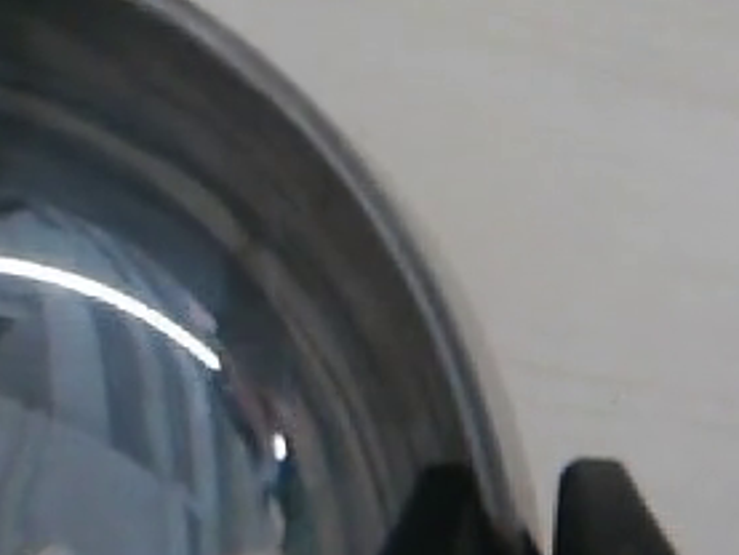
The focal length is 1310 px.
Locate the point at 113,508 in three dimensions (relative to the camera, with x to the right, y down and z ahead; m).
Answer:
(-0.028, 0.025, 0.153)

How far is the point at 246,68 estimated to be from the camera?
19.1 cm

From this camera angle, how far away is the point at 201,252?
15.6 centimetres

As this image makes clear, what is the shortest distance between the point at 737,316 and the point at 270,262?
0.200ft

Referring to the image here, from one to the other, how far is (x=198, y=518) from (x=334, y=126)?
6.0 cm

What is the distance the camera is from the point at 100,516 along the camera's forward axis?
153 mm

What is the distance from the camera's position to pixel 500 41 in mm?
183

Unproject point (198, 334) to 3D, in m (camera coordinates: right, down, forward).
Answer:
(-0.019, 0.007, 0.156)

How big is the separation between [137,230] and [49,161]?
0.01 meters

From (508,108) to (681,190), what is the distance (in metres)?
0.03

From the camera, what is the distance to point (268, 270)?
15.7 centimetres

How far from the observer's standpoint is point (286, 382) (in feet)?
0.51

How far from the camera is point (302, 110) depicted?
0.615 ft

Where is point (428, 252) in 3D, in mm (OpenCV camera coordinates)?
(8, -3, 180)

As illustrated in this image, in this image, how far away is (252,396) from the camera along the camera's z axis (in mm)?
156

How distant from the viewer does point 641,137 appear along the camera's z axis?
0.18 metres

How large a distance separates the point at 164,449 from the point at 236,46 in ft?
0.21

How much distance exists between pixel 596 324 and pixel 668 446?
0.061 ft
